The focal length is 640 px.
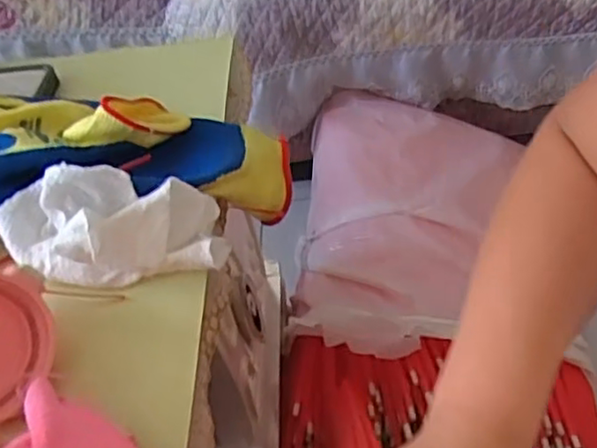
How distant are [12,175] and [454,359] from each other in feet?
1.200

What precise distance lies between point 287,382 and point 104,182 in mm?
424

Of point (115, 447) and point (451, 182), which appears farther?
point (451, 182)

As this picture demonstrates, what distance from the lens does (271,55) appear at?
3.082 ft

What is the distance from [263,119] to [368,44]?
0.685 ft

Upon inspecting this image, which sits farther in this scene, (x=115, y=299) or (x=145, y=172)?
(x=145, y=172)

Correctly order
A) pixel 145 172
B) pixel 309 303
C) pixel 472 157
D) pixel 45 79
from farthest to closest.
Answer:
pixel 472 157 > pixel 309 303 > pixel 45 79 > pixel 145 172

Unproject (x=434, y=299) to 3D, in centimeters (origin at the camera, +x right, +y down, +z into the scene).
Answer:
(16.4, 8.9, 75.2)

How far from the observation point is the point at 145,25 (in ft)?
3.361

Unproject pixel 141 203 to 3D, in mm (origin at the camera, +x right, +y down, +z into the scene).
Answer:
(-104, -16, 463)

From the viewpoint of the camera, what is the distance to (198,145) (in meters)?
0.538

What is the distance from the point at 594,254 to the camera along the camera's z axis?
341mm

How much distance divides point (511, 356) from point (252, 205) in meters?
0.273

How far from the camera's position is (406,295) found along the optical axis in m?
0.768

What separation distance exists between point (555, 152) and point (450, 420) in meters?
0.166

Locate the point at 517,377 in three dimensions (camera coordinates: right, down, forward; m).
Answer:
(0.110, 0.077, 0.313)

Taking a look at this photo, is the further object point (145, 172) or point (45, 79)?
point (45, 79)

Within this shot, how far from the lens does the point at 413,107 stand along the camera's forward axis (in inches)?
40.67

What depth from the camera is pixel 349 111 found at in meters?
1.021

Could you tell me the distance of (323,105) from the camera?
105.0cm

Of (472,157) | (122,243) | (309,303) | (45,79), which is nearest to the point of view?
(122,243)

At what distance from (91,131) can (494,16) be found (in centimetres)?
63.1

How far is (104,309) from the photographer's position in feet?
1.495
